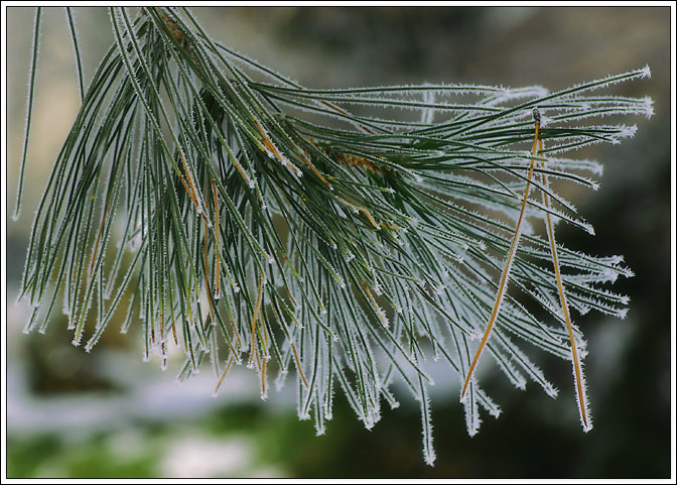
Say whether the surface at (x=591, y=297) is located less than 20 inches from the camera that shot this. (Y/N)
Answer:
Y
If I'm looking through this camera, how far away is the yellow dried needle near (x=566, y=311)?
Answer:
9.6 inches
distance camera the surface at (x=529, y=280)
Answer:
11.1 inches
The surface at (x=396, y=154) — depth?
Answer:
10.7 inches
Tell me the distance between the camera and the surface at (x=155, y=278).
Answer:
10.6 inches
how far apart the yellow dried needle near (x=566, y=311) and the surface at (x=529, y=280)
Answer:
1.5 inches
